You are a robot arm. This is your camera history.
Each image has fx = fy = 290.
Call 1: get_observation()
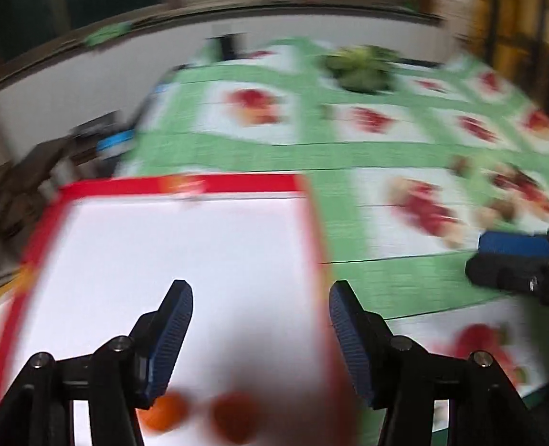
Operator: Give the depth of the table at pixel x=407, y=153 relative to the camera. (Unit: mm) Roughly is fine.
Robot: 350
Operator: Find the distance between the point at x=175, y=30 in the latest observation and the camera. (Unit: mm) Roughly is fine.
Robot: 1072
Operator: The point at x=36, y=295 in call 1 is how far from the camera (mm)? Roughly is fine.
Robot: 196
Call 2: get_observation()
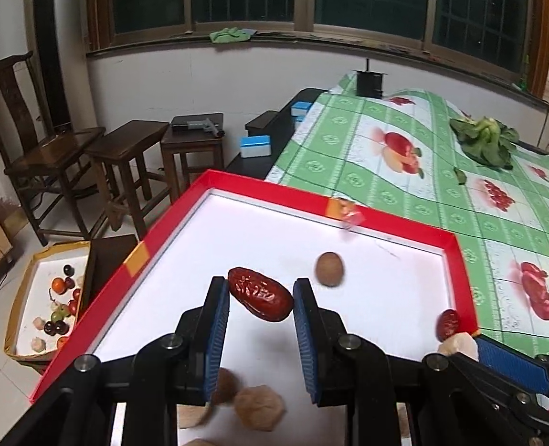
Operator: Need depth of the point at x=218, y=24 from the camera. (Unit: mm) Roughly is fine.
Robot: 1286
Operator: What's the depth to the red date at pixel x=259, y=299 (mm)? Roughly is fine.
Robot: 120
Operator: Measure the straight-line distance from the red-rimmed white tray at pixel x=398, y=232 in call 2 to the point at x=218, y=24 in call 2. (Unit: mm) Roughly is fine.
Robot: 1527
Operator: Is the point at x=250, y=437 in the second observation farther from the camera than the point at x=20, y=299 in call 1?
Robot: Nope
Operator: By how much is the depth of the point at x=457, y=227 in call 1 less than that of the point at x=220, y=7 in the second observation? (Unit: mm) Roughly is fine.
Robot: 1023
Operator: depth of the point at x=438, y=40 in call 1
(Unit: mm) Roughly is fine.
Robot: 1160
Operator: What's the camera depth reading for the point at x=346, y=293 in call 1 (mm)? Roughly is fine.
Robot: 104
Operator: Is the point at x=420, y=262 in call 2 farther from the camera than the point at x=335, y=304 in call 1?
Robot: Yep
